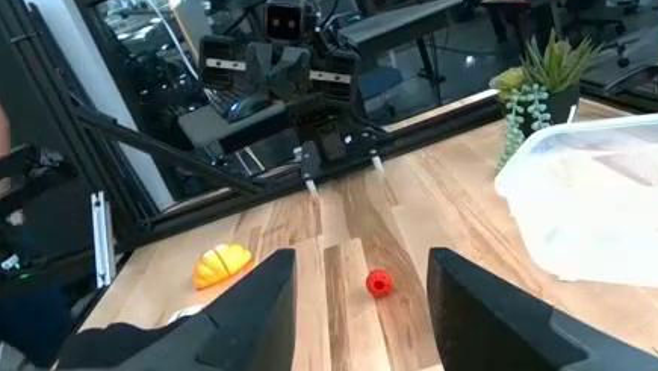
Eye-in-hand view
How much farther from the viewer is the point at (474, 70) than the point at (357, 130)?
~278.4 cm.
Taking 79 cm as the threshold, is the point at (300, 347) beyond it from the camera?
No.
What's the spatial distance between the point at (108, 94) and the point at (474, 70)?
~263.2 cm.
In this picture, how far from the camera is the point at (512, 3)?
~237.1 cm.
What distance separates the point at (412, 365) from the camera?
~34.7 cm.
